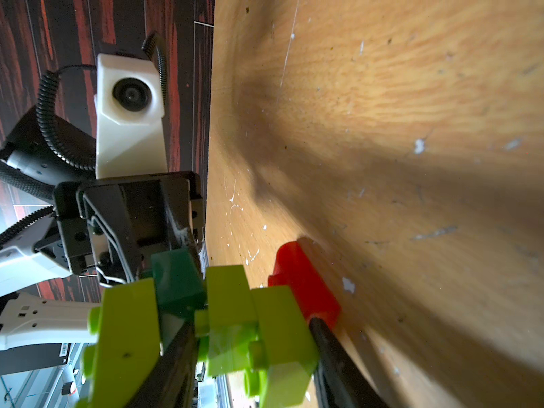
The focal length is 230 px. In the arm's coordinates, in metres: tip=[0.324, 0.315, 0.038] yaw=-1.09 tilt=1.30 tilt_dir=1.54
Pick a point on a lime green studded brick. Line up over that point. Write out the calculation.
Lime green studded brick: at (229, 319)
Spot straight below the gripper: (249, 332)
Offset right in the picture ≈ 0.006 m, after correcting for the viewing angle (in raw pixels, the point is left of the landing spot)
Offset up in the picture ≈ 0.009 m
Picture right, in the arm's axes = (cos(yaw), sin(yaw)) = (cos(-1.09), sin(-1.09)) = (0.462, -0.887)
Picture up, in the arm's axes = (-sin(yaw), cos(yaw)) = (0.887, 0.462)
Move = offset right * picture right + offset up * picture up = 0.006 * (0.462, -0.887) + 0.009 * (0.887, 0.462) = (0.011, -0.001) m
New position = tip + move = (0.324, 0.315) + (0.011, -0.001) = (0.335, 0.314) m
Length of the move = sqrt(0.011^2 + (-0.001)^2) = 0.011 m
Lined up before the move (within 0.02 m)? 0.011 < 0.02, so yes
